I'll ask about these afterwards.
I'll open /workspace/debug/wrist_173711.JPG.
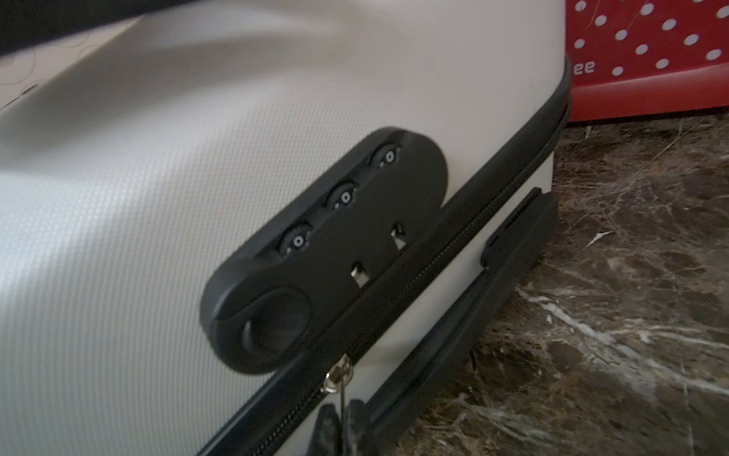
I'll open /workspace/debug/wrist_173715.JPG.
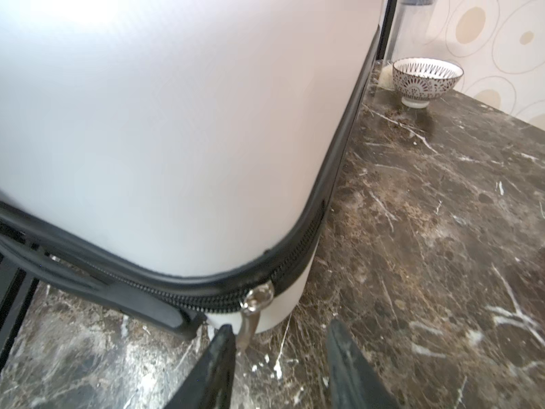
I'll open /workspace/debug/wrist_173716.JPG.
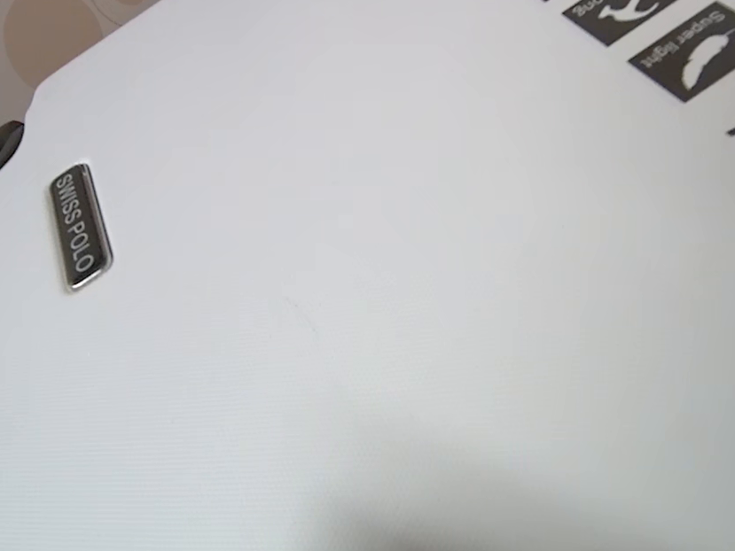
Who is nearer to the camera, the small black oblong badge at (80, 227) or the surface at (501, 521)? The surface at (501, 521).
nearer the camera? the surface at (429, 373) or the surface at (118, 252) The surface at (429, 373).
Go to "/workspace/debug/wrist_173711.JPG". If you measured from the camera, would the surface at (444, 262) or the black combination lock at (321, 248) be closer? The black combination lock at (321, 248).
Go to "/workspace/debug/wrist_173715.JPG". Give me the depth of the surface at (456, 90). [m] 0.508 meters.
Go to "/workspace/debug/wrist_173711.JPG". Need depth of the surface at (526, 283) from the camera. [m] 0.226 meters.
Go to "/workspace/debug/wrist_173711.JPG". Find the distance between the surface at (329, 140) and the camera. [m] 0.084 meters.
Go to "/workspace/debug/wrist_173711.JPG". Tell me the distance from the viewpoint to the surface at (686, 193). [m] 0.226 meters.
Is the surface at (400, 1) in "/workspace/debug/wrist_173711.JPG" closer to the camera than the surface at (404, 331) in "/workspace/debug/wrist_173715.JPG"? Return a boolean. True
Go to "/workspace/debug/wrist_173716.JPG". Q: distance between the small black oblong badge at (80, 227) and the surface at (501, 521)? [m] 0.165 meters.
